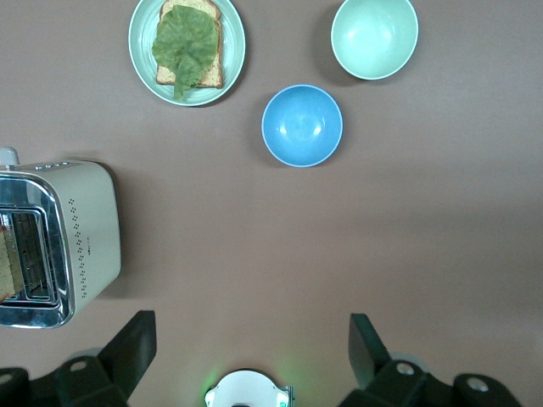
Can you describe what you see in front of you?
I'm looking down at a plain grey-brown surface with a toaster on the left that has bread in it. Near the top there's a pale green plate holding a slice of bread with a green leaf on it, along with a blue bowl and a mint green bowl. My dark gripper fingers are at the bottom edge, with a rounded white device between them.

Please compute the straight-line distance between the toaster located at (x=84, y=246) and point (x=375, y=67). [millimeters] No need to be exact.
566 mm.

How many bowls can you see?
Two bowls

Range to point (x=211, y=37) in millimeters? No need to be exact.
540 mm.

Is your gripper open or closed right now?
My gripper is open, with its two fingers spread well apart.

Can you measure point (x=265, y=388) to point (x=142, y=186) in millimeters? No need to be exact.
499 mm.

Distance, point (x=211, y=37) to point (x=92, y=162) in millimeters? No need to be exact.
313 mm.

